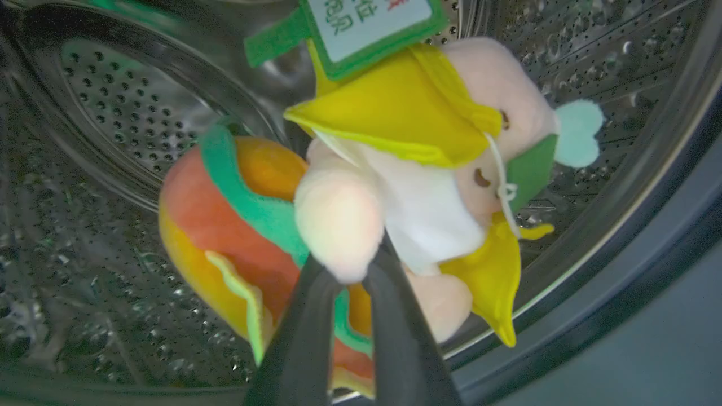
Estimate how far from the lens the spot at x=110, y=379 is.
Approximately 14 centimetres.
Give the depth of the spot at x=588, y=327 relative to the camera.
Approximately 14 centimetres.
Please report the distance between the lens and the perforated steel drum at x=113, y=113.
Approximately 28 centimetres.
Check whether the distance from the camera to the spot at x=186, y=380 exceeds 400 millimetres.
No.
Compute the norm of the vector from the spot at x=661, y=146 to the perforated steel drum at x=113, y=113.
Approximately 45 centimetres.
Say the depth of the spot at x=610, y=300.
Approximately 14 centimetres.
